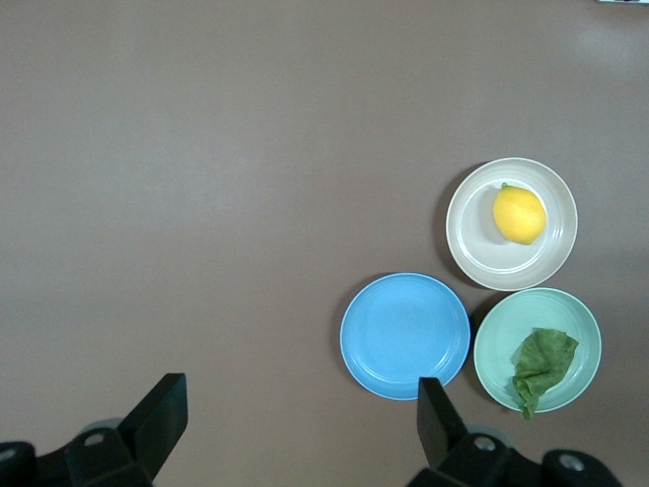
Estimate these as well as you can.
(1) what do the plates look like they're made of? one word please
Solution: plastic
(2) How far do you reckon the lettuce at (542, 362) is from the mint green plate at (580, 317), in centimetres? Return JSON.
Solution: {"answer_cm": 9.2}
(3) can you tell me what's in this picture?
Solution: three round plates sit on a plain greyish-brown surface, a white one with a lemon, a mint green one with a leafy green and an empty blue one, with black gripper fingers at the bottom edge.
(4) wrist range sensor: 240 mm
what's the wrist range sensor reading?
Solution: the wrist range sensor reads 240 mm.
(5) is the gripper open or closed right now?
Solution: the gripper is open.
